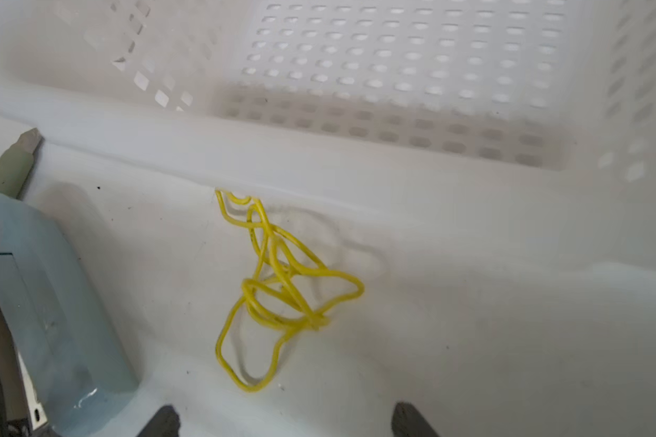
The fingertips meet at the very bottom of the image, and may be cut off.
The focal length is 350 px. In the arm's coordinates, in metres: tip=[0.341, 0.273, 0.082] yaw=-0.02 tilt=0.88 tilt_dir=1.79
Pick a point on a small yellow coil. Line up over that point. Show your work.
Small yellow coil: pixel (276, 294)
Where the gripper would land: (324, 406)
Error right in the picture ~ -0.022 m
Error up in the picture ~ 0.049 m
Picture right, in the arm's axes = (cos(yaw), sin(yaw)) = (cos(-0.02), sin(-0.02)) = (1.000, -0.020)
Picture up, in the arm's axes = (-sin(yaw), cos(yaw)) = (0.020, 1.000)
Move = error right * picture right + error up * picture up = -0.022 * (1.000, -0.020) + 0.049 * (0.020, 1.000) = (-0.021, 0.049) m
New position = tip + move = (0.341, 0.273) + (-0.021, 0.049) = (0.320, 0.322) m
Length of the move = sqrt((-0.021)**2 + 0.049**2) = 0.053 m
Already lined up (within 0.02 m)? 0.053 >= 0.02, so no
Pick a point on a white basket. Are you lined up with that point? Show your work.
White basket: pixel (150, 146)
Where the gripper would land: (324, 406)
Error right in the picture ~ -0.026 m
Error up in the picture ~ 0.065 m
Picture right, in the arm's axes = (cos(yaw), sin(yaw)) = (cos(-0.02), sin(-0.02)) = (1.000, -0.020)
Picture up, in the arm's axes = (-sin(yaw), cos(yaw)) = (0.020, 1.000)
Move = error right * picture right + error up * picture up = -0.026 * (1.000, -0.020) + 0.065 * (0.020, 1.000) = (-0.025, 0.066) m
New position = tip + move = (0.341, 0.273) + (-0.025, 0.066) = (0.316, 0.339) m
Length of the move = sqrt((-0.025)**2 + 0.066**2) = 0.071 m
Lined up (within 0.02 m)? 0.071 >= 0.02, so no
